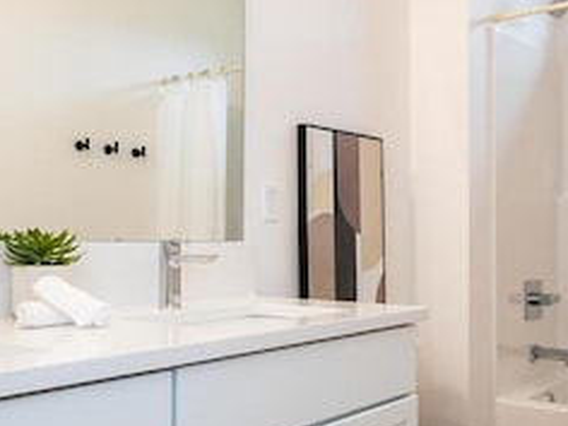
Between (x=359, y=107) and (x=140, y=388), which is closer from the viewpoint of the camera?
(x=140, y=388)

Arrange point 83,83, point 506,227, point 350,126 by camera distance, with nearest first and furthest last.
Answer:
1. point 83,83
2. point 350,126
3. point 506,227

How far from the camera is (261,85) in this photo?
6.67 feet

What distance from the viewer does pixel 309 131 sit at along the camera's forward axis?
2171 mm

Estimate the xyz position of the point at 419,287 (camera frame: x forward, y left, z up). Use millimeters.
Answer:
(2648, -494, -272)

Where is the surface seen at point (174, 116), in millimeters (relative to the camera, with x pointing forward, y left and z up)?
(1816, 265, 233)

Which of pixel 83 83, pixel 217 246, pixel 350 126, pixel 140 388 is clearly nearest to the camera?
pixel 140 388

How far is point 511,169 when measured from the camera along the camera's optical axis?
2.86 meters

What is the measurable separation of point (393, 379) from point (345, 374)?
203mm

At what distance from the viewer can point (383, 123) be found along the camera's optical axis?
8.39 feet

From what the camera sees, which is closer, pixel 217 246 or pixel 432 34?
pixel 217 246

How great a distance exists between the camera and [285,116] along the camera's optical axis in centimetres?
212

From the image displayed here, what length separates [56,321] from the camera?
1335mm

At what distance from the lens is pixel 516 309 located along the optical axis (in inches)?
113

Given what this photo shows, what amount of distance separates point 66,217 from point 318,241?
2.80 feet

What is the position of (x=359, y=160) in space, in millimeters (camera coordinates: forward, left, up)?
(2381, -246, 168)

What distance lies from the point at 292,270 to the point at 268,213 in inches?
8.1

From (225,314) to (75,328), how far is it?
477mm

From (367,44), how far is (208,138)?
0.84 meters

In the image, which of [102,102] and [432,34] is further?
[432,34]

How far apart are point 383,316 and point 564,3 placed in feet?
6.25

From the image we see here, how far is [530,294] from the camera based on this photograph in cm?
293

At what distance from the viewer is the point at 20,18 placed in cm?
151
